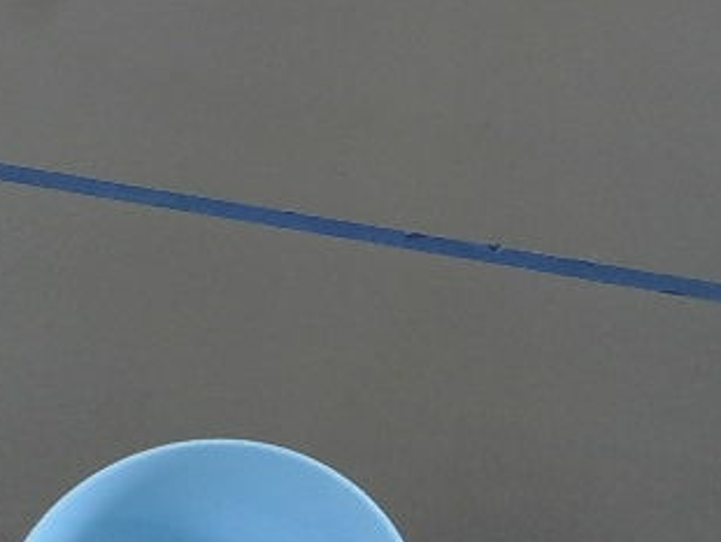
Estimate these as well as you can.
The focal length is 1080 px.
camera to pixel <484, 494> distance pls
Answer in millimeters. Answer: 321 millimeters
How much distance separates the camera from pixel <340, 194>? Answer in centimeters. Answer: 41.8 centimeters
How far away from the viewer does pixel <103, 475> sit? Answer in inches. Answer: 8.2 inches
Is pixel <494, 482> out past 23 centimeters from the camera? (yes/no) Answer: yes
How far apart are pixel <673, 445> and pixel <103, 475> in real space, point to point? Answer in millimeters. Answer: 199 millimeters
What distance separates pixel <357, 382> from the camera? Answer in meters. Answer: 0.348 meters
